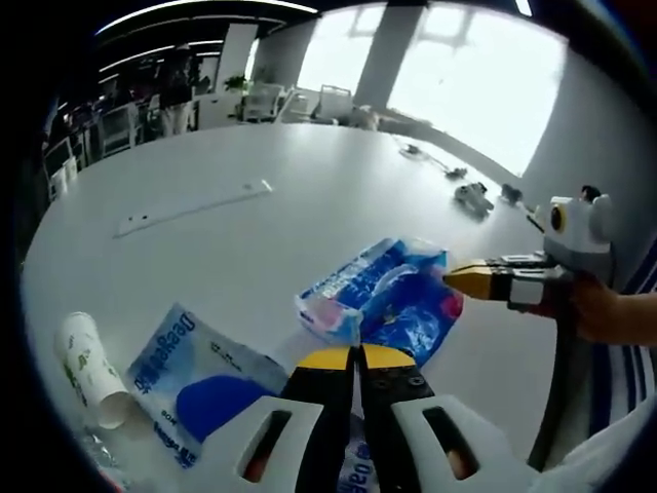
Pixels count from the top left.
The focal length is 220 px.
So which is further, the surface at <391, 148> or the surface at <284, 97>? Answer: The surface at <284, 97> lies farther out.
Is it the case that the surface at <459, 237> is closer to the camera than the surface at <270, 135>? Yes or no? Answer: yes
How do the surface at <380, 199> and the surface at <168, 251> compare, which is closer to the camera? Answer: It looks like the surface at <168, 251> is nearer.
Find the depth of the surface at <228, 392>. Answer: Approximately 12.2 cm.
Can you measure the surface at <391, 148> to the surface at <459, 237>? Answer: 63.8 cm
